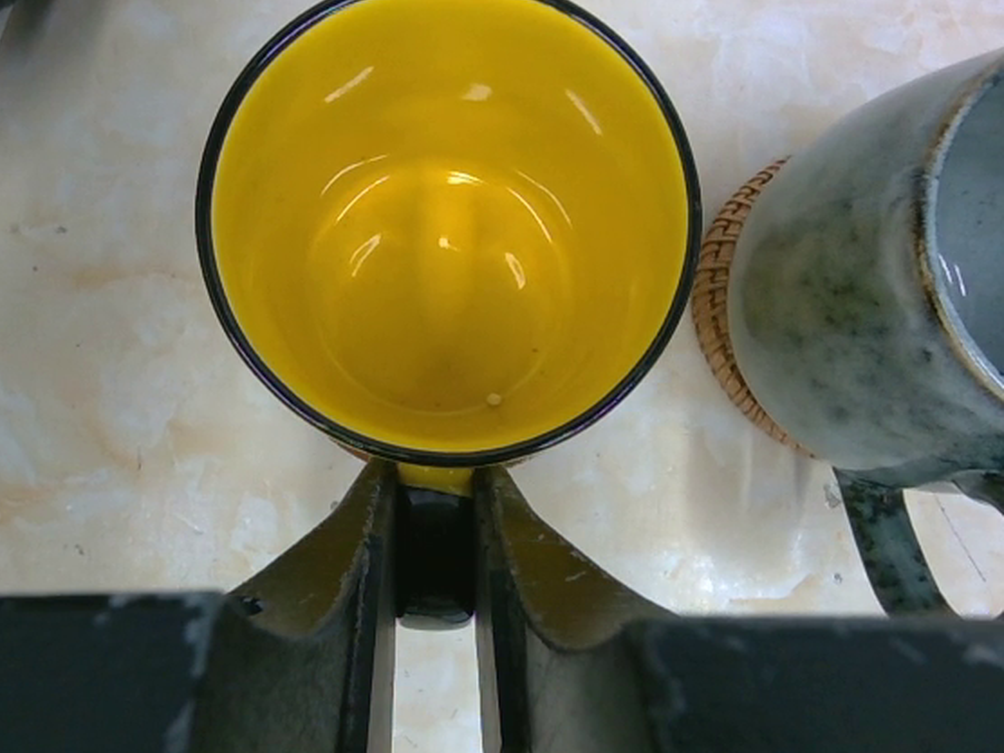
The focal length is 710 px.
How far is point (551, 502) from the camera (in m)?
0.212
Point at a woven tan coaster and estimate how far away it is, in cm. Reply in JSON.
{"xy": [708, 293], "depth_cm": 21.2}
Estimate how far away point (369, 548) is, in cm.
9.5
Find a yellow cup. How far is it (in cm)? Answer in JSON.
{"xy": [448, 188], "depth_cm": 17.7}
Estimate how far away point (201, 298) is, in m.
0.217
